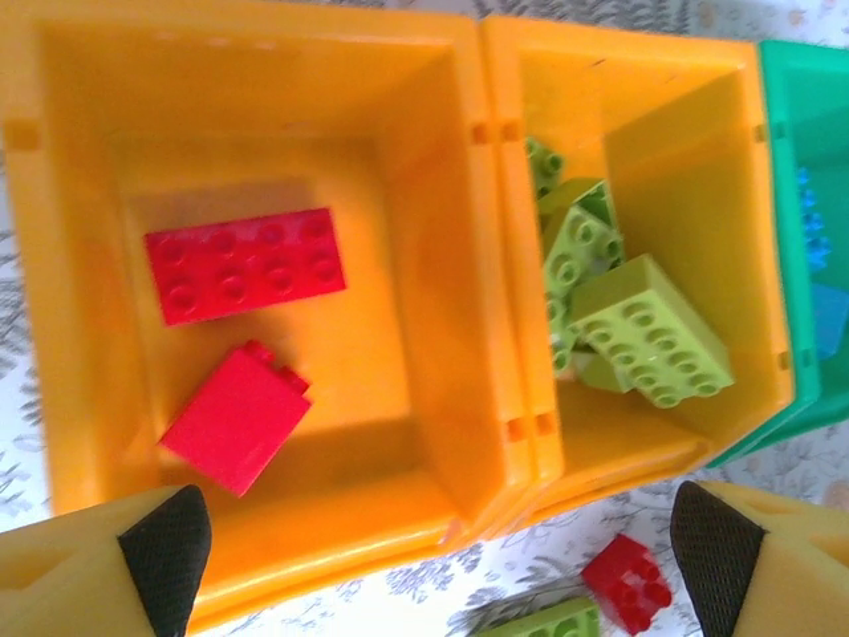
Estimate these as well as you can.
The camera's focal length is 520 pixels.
Input: in this photo, which way does the lime green lego at 632,315 have to slide to end up at the red lego at 216,271: right or left?
Output: left
Input: Toward the lime brick at 547,162 in the image: is the lime green lego at 632,315 moved up or down?
Output: up
Input: quick one: does the lime brick at 547,162 have to move left or right to line up with the gripper?
Output: left
